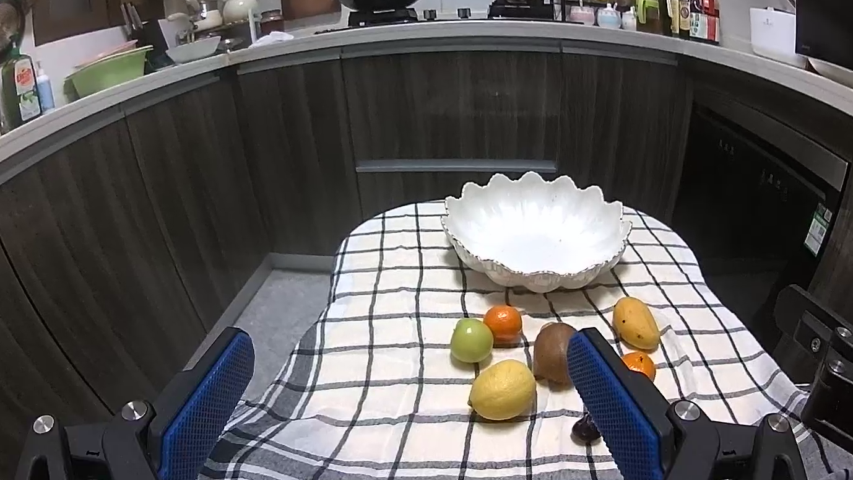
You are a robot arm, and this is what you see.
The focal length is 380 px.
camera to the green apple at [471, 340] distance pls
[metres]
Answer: Roughly 0.378 m from the viewpoint.
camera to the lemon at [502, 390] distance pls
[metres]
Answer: Roughly 0.306 m from the viewpoint.
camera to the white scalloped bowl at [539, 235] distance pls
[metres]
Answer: Roughly 0.602 m from the viewpoint.
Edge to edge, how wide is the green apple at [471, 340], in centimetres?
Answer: About 4.5 cm, judging by the image.
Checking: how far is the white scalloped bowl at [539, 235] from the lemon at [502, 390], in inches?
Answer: Somewhere around 13.7 in.
